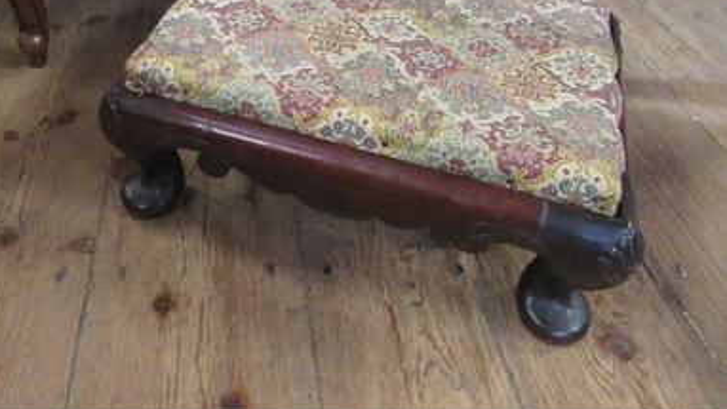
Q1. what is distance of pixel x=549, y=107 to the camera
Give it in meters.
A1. 0.715 m

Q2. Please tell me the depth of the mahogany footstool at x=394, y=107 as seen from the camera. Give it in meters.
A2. 0.717 m

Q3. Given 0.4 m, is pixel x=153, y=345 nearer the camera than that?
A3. No

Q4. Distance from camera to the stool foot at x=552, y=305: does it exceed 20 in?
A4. Yes

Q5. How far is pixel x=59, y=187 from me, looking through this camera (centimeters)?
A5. 90.2 cm

